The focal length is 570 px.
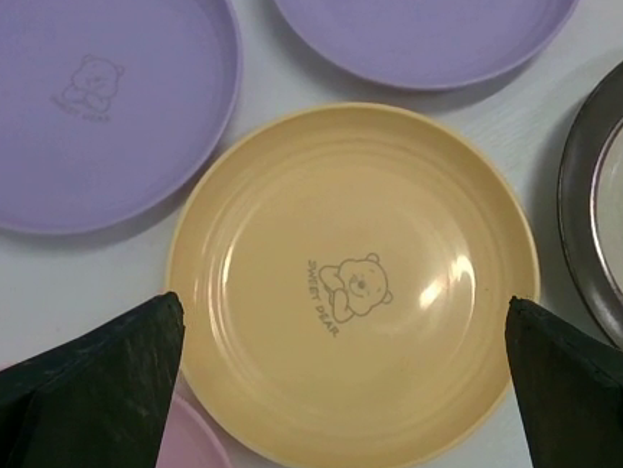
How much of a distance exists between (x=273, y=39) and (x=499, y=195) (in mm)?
172

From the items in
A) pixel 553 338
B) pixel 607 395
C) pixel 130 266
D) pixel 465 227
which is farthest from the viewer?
pixel 130 266

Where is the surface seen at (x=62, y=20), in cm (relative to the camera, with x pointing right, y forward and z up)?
(-15.4, 37.2, 13.3)

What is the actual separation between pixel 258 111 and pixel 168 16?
0.085 metres

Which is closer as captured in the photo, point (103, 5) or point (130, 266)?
point (130, 266)

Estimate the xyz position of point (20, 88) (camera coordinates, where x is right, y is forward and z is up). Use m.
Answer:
(-0.176, 0.365, 0.088)

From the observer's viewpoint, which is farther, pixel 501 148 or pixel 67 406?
pixel 501 148

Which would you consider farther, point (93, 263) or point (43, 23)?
point (43, 23)

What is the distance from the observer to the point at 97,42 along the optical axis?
367 millimetres

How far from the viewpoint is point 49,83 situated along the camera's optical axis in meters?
0.365

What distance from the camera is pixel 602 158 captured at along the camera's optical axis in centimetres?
30.3

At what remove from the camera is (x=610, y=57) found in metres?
0.332

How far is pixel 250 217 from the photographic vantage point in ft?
1.091

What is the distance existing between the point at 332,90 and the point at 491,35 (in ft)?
0.342

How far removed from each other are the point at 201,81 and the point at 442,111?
0.147 m

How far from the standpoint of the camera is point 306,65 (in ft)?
1.163

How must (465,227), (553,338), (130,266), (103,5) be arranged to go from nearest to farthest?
(553,338)
(465,227)
(130,266)
(103,5)

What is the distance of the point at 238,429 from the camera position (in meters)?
0.293

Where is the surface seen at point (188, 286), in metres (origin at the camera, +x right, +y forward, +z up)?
(-0.066, 0.317, -0.029)

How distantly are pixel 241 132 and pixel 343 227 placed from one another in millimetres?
87

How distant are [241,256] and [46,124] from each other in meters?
0.146

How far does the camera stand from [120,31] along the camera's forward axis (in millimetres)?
367

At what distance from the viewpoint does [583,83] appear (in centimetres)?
33.1
